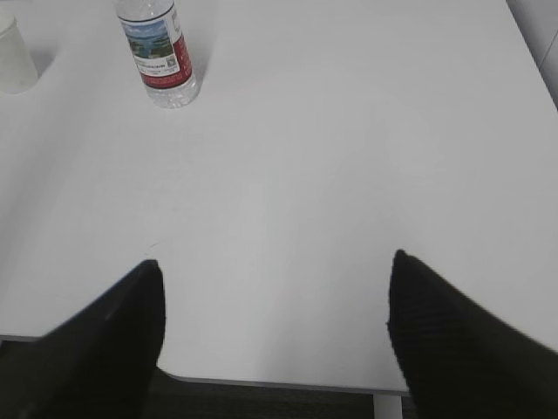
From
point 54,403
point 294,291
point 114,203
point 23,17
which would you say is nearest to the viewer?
point 54,403

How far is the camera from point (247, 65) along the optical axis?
59.5 centimetres

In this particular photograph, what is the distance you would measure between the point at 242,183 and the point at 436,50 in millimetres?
342

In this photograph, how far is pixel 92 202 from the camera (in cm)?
45.9

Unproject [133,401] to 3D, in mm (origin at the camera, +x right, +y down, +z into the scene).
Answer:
(-32, 45, 92)

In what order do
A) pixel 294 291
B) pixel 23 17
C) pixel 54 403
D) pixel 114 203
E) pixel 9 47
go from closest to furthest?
pixel 54 403
pixel 294 291
pixel 114 203
pixel 9 47
pixel 23 17

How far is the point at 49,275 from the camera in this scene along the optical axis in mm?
408

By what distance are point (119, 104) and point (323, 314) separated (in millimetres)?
379

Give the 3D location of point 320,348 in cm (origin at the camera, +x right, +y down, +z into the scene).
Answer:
(3.3, 12.8, 35.6)

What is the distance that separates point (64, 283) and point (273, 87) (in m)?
0.335

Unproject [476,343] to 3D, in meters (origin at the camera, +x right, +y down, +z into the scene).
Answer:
(0.035, 0.027, 0.078)

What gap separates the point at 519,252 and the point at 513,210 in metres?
0.048

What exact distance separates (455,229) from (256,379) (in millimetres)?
234

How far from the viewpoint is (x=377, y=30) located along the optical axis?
0.631 meters

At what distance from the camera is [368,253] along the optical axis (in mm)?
407

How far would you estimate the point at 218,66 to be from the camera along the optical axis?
59.7 cm

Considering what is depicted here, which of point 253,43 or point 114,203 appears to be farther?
point 253,43

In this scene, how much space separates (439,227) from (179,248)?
25.7cm

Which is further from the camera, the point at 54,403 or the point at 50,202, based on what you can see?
the point at 50,202

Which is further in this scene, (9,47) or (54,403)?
(9,47)

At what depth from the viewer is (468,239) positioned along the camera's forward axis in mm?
412

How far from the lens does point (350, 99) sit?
1.780ft

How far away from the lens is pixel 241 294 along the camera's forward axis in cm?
38.8
